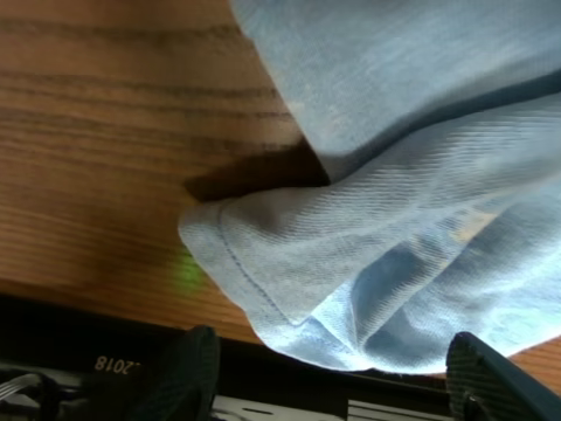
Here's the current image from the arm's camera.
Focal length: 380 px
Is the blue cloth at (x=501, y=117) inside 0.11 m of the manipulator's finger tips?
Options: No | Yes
Yes
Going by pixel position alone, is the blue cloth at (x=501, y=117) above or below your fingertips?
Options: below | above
above
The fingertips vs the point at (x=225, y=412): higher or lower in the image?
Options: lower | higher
higher
